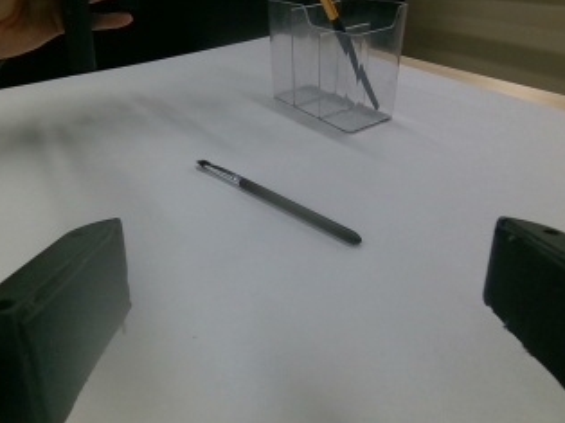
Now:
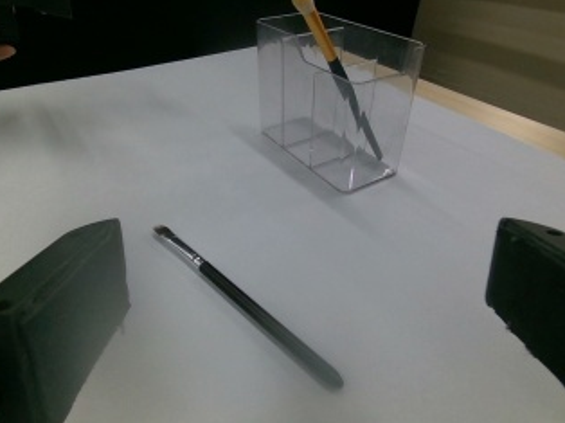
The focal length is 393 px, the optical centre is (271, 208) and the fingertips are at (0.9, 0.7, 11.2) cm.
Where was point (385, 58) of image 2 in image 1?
[377, 21]
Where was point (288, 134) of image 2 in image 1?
[299, 97]
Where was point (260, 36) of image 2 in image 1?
[270, 12]
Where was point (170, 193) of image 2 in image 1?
[204, 142]
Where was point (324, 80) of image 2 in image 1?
[328, 39]
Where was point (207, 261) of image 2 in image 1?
[245, 178]
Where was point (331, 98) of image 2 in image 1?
[333, 61]
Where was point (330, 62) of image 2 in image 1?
[332, 20]
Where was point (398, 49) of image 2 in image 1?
[387, 12]
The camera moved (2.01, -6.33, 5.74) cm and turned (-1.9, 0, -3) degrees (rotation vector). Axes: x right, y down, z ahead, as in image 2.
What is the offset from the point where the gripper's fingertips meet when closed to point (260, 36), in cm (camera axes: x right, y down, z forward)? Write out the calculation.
Same point in image 1: (270, 12)
Lens distortion: small
With the camera's turn undone = (270, 12) rotated by (1.9, 0, 3) degrees = (281, -4)
Parallax in y = -4 - 36 = -40 px
Pixels from centre = -4 - 208 = -212 px
Depth = (focal length * move down - pixels from centre * move ahead) / parallax = (393 * (-6.33) - (-212) * 5.74) / (-40) = (-2487.69 - (-1216.88)) / (-40) = -1270.81 / (-40) = 31.8 cm
Right of the camera = (x - centre x) * depth / focal length = (260 - 271) * 31.8 / 393 = -0.9 cm
Down from the camera = (y - centre y) * depth / focal length = (36 - 208) * 31.8 / 393 = -13.9 cm
From the fingertips = (right, down, depth) - fingertips = (-0.9, -13.9, 31.8) - (0.9, 0.7, 11.2) = (-1.8, -14.6, 20.6) cm
Would closing now pinch that exact spot? no
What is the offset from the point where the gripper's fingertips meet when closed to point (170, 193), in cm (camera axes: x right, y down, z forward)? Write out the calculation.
Same point in image 1: (204, 142)
Lens distortion: small
With the camera's turn undone = (204, 142) rotated by (1.9, 0, 3) degrees = (207, 125)
Parallax in y = 125 - 193 = -68 px
Pixels from centre = 125 - 208 = -83 px
Depth = (focal length * move down - pixels from centre * move ahead) / parallax = (393 * (-6.33) - (-83) * 5.74) / (-68) = (-2487.69 - (-476.42)) / (-68) = -2011.27 / (-68) = 29.6 cm
Right of the camera = (x - centre x) * depth / focal length = (170 - 271) * 29.6 / 393 = -7.6 cm
Down from the camera = (y - centre y) * depth / focal length = (193 - 208) * 29.6 / 393 = -1.1 cm
From the fingertips = (right, down, depth) - fingertips = (-7.6, -1.1, 29.6) - (0.9, 0.7, 11.2) = (-8.5, -1.8, 18.4) cm
Would closing now pinch that exact spot? no
